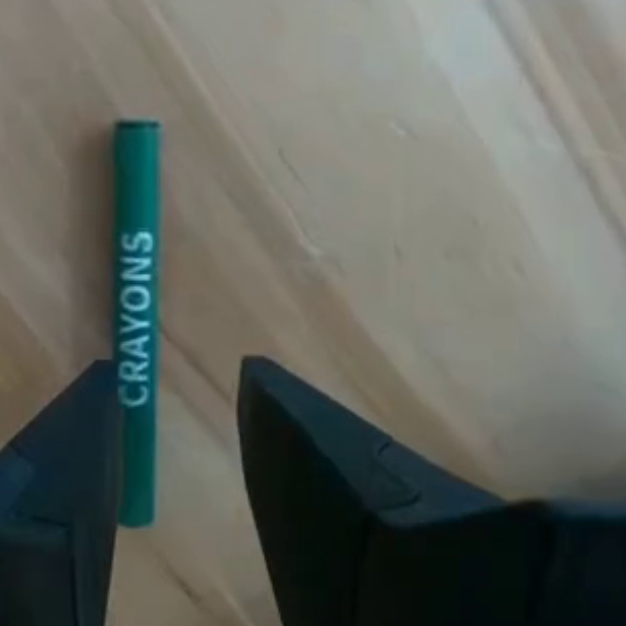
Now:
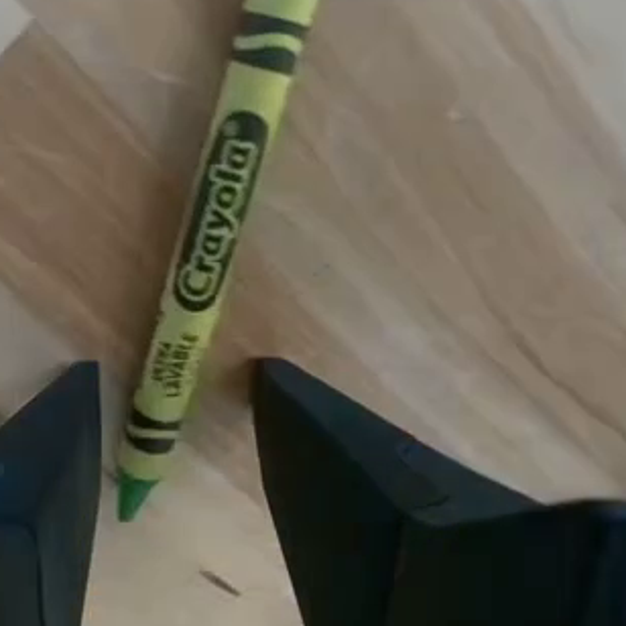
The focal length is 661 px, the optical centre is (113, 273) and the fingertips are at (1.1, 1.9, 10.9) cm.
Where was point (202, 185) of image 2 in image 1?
out of view
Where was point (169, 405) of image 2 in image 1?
out of view
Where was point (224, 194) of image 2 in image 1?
out of view
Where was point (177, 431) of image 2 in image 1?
out of view
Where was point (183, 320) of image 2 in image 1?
out of view
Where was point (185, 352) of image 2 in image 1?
out of view
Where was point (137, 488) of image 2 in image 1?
out of view
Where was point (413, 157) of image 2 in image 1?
[42, 99]
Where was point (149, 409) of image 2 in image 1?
out of view
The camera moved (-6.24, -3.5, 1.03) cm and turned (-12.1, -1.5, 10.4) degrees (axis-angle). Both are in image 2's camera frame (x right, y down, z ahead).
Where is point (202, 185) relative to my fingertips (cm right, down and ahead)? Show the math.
Same point in image 1: out of view, so can't triangulate
Estimated depth ≈ 9.1 cm
Right of the camera = (x − centre x) × depth / focal length = (202 − 113) × 9.1 / 661 = 1.2 cm
Down from the camera = (y − centre y) × depth / focal length = (185 − 273) × 9.1 / 661 = -1.2 cm
Offset = (right, down, depth) − fingertips = (1.2, -1.2, 9.1) − (1.1, 1.9, 10.9) = (0.1, -3.1, -1.8) cm
Is that point where the fingertips would close? no
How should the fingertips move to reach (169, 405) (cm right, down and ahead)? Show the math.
Same point in image 1: out of view, so can't triangulate
Estimated depth ≈ 10.3 cm
Right of the camera = (x − centre x) × depth / focal length = (169 − 113) × 10.3 / 661 = 0.9 cm
Down from the camera = (y − centre y) × depth / focal length = (405 − 273) × 10.3 / 661 = 2.1 cm
Offset = (right, down, depth) − fingertips = (0.9, 2.1, 10.3) − (1.1, 1.9, 10.9) = (-0.2, 0.2, -0.6) cm
Is that point where the fingertips would close? yes
